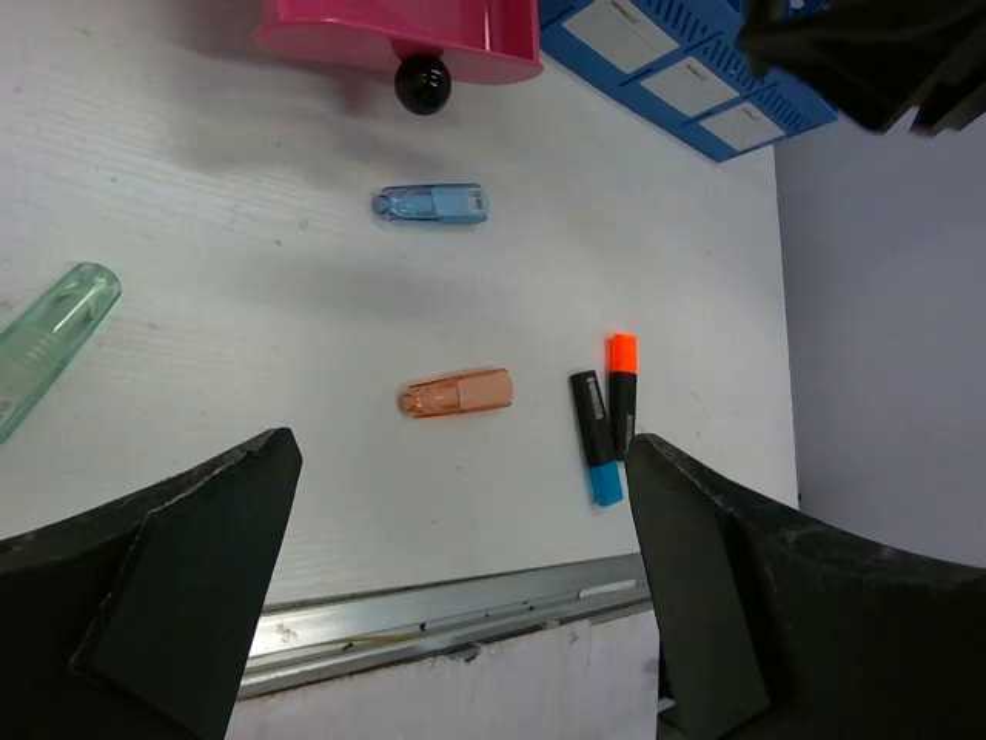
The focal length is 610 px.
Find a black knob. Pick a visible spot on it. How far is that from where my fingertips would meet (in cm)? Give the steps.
Where the fingertips would meet: at (459, 444), depth ≈ 14.9 cm
Black knob: at (422, 84), depth ≈ 31.5 cm
Ahead = object depth - fingertip depth = 31.5 - 14.9 = 16.6 cm
Right of the fingertips ≈ -2.5 cm
Down from the fingertips ≈ -17.0 cm
Total distance = sqrt(ahead^2 + right^2 + down^2) = sqrt(16.6^2 + (-2.5)^2 + (-17.0)^2) = 23.9 cm
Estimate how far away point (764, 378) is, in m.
0.70
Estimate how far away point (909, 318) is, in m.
0.72
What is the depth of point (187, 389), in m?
0.29
